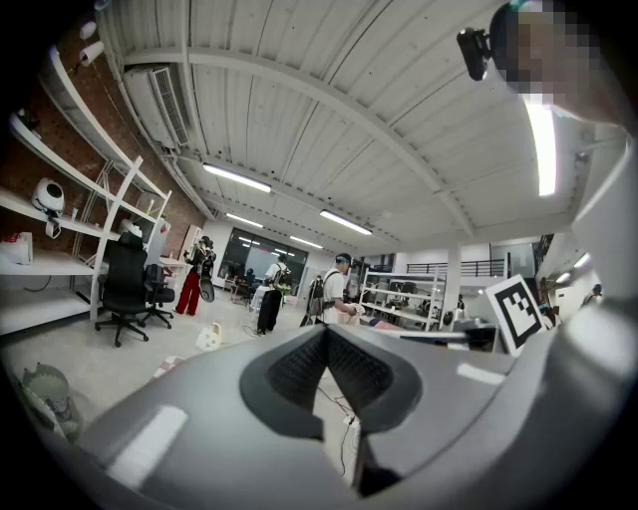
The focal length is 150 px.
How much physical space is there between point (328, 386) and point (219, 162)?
3872 millimetres

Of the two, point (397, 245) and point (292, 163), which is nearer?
point (292, 163)

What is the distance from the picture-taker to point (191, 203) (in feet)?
11.646

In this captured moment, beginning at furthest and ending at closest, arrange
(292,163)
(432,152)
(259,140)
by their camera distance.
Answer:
(292,163) → (259,140) → (432,152)

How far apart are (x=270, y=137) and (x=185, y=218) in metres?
3.813

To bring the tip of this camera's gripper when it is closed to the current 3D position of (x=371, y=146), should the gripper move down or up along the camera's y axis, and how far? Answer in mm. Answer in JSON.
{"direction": "up", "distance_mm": 1309}

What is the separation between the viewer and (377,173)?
1883 mm

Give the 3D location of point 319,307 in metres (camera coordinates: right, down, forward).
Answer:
(-0.020, 0.587, 1.584)

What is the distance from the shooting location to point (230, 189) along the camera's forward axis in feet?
10.668

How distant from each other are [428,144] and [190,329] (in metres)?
3.973

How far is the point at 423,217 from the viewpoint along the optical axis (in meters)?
2.499

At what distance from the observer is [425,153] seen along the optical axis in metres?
1.302

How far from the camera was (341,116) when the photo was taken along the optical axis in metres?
1.214

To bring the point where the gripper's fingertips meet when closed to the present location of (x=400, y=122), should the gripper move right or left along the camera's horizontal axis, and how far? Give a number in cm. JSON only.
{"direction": "right", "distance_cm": 75.5}

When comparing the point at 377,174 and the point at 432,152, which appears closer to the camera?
the point at 432,152

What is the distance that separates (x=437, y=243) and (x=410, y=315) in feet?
5.681

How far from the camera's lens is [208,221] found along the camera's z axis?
15.509 feet

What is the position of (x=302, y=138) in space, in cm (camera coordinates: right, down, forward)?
(-23.6, -144.5, 161.1)

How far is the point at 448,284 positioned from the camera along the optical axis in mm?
2440

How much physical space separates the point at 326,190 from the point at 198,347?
2.693 meters

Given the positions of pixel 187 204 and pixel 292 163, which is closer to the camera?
pixel 292 163

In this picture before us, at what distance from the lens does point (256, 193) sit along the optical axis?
3.235 m

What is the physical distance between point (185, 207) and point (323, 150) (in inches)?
163.33

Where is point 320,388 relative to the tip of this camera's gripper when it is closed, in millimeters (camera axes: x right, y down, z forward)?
(-18, 1555, 1314)

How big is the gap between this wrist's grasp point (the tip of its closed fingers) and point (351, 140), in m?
1.974

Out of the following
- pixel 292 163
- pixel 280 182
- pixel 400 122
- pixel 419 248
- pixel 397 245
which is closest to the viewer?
pixel 400 122

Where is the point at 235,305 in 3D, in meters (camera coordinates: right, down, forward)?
(-2.402, 1.455, 3.768)
